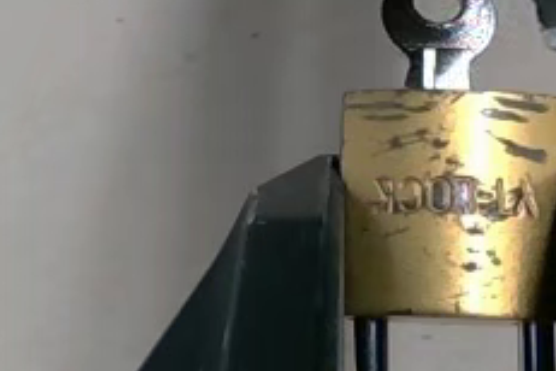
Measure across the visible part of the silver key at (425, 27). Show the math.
True span: about 1.1 cm
Edges: (386, 27), (494, 27)
Apparent span = 494 - 386 = 108 px
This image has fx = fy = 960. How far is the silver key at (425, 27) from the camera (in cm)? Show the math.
Depth = focal length * true span / apparent span = 960 * 1.1 / 108 = 9.8 cm
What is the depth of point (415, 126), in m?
0.090
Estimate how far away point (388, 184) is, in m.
0.090
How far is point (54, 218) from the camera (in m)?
0.223
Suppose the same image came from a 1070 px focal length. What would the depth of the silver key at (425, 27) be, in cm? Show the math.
Depth = focal length * true span / apparent span = 1070 * 1.1 / 108 = 10.9 cm
